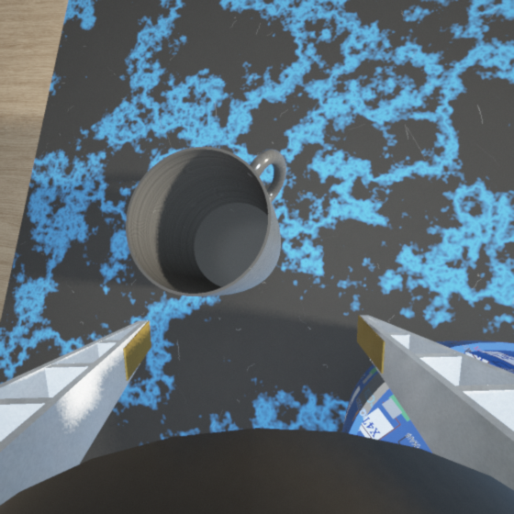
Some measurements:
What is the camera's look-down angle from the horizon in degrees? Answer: 78 degrees
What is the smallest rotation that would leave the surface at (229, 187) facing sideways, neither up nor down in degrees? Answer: 3 degrees
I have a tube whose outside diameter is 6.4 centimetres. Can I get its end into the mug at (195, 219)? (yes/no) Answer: yes
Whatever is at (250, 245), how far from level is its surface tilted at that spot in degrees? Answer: 0 degrees
